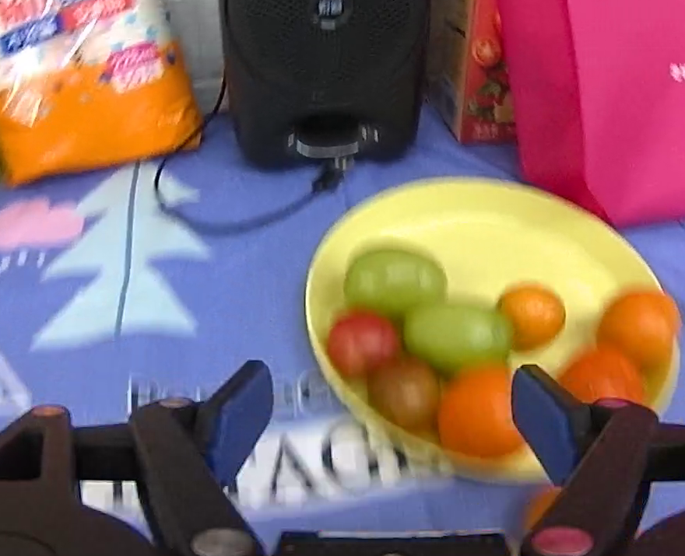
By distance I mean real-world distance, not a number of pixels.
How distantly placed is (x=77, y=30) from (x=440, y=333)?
0.291 metres

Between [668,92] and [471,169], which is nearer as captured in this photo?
[668,92]

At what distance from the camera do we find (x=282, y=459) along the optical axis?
0.231m

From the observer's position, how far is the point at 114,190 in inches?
14.16

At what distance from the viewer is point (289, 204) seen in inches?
13.84

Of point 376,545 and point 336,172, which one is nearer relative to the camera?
point 376,545

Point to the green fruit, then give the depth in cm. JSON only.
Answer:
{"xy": [393, 278], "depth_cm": 26.1}

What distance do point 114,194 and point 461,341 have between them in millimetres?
245

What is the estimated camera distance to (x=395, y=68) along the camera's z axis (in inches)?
13.41

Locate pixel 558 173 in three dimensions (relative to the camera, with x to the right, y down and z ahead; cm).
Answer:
(12.6, -6.0, 31.9)

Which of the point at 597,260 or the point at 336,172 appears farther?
the point at 336,172

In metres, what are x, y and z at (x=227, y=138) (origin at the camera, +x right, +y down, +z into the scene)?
(-0.086, -0.102, 0.414)

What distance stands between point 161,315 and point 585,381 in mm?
202

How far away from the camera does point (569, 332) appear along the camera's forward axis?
0.278 metres

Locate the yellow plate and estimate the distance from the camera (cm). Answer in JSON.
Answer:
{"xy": [532, 218], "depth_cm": 33.0}

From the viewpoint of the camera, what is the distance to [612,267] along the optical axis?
11.85 inches

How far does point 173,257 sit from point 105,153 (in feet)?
0.354

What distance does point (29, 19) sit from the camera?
30.6 centimetres

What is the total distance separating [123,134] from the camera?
1.181 feet
